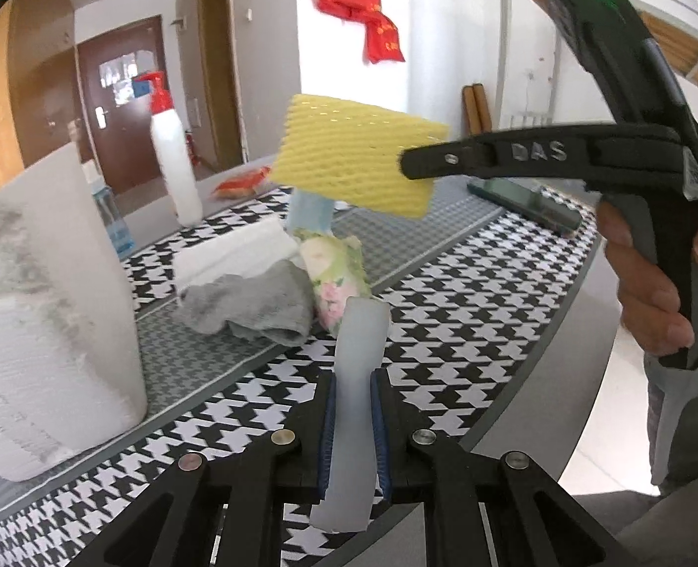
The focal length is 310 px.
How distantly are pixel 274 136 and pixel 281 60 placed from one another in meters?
0.472

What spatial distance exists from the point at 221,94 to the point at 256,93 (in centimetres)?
101.0

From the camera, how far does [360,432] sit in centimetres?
10.3

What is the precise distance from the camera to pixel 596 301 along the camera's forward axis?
0.727ft

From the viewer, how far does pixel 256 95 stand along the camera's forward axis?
1.510 m

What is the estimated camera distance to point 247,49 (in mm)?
1342

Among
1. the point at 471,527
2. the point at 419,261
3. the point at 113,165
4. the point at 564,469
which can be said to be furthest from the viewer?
the point at 113,165

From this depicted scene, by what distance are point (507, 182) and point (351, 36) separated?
1.329m

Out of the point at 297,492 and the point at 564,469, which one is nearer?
the point at 297,492

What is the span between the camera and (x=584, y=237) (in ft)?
1.008

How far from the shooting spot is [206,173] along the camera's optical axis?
8.992 feet

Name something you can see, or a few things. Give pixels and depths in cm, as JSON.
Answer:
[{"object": "white strip", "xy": [356, 381], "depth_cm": 11.7}]

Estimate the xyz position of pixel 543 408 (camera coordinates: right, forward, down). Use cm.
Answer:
(12.2, 15.2, 7.7)

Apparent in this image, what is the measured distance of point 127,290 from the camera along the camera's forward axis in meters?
0.229

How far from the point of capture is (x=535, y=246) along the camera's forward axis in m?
0.286

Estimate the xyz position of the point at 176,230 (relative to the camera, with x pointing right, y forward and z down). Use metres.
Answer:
(-0.216, 0.336, -0.069)

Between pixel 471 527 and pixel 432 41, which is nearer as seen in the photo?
pixel 471 527

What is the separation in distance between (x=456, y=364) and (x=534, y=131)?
0.484 feet
